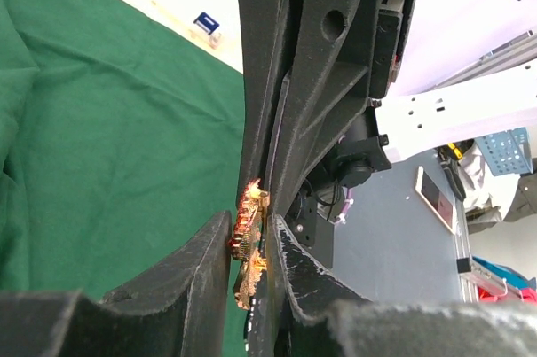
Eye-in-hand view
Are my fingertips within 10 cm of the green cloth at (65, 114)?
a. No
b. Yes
a. No
